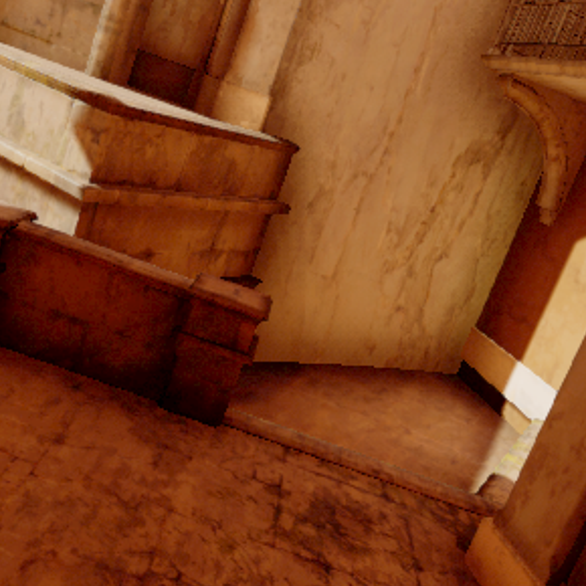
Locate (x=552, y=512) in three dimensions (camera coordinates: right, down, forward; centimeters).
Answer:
(187, 155, 485)

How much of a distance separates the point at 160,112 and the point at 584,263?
635cm

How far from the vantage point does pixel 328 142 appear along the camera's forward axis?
31.5 feet

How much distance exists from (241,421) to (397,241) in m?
5.14

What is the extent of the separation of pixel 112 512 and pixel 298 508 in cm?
153

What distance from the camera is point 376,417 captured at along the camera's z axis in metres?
9.57

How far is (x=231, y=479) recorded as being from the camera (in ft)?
17.7

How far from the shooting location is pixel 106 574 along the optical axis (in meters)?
4.04

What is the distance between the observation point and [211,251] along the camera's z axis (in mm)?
8953

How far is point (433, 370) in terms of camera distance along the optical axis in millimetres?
11440

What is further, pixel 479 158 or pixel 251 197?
pixel 479 158

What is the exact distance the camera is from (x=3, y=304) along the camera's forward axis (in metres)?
5.91

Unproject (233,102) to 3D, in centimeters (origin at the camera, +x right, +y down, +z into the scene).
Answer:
(-85, -276, 904)

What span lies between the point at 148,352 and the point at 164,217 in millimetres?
2371

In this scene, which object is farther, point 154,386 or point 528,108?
point 528,108

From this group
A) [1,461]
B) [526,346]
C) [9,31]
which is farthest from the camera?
[526,346]

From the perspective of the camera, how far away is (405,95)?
378 inches

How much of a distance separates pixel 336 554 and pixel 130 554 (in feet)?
5.14

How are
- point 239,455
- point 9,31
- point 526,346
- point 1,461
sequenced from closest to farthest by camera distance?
1. point 1,461
2. point 239,455
3. point 9,31
4. point 526,346

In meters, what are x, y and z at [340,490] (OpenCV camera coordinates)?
(0.41, 1.69, 5.84)

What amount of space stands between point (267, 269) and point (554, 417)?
582 cm

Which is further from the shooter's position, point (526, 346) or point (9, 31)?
point (526, 346)

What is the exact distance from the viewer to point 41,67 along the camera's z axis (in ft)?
22.6
